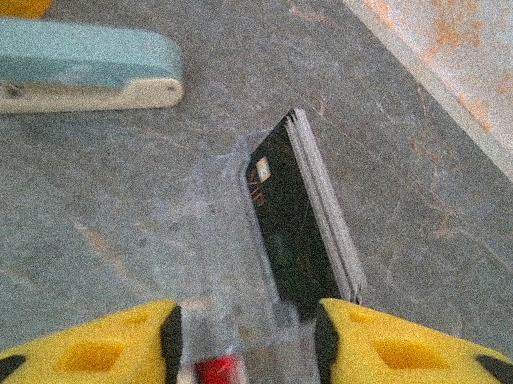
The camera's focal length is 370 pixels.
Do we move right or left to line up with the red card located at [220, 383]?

left

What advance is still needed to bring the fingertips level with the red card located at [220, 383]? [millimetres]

around 45 mm

